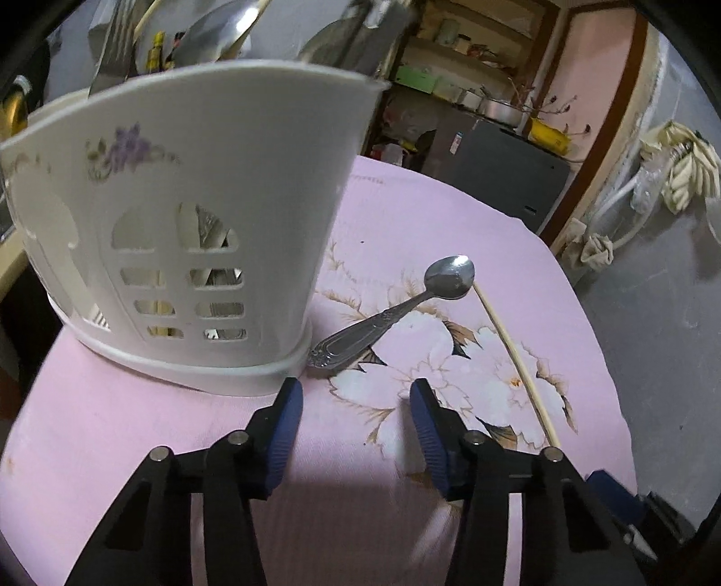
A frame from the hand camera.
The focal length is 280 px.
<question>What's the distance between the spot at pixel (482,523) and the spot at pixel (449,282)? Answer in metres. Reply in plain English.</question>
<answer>~0.181 m</answer>
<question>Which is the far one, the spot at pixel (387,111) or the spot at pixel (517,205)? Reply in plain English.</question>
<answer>The spot at pixel (387,111) lies farther out.</answer>
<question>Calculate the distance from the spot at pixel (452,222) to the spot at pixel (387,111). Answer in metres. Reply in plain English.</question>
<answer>About 1.657 m.</answer>
